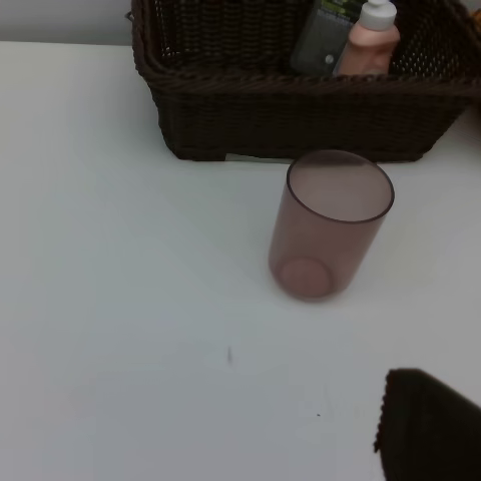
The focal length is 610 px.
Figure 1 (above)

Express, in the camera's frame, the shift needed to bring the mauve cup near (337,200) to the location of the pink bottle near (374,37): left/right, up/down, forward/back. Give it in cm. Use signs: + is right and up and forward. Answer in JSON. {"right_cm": 4.9, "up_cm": 13.6, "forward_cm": 6.8}
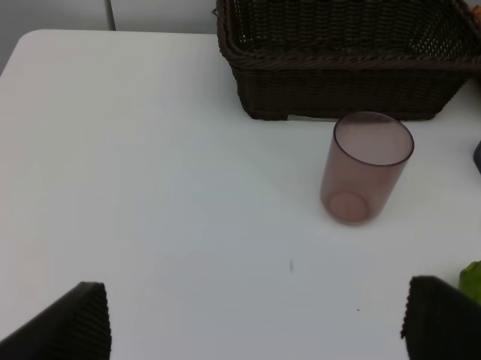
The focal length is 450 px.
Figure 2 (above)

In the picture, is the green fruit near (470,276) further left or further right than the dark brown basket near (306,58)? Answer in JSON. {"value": "right"}
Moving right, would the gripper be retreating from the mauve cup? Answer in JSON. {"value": false}
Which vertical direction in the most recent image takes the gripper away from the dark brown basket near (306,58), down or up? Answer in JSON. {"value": "down"}
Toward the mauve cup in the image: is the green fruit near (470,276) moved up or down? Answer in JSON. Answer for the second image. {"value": "up"}
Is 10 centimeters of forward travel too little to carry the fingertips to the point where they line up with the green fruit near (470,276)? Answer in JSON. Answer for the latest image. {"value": true}
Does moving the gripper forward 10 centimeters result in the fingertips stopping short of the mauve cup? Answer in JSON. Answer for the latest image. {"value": true}
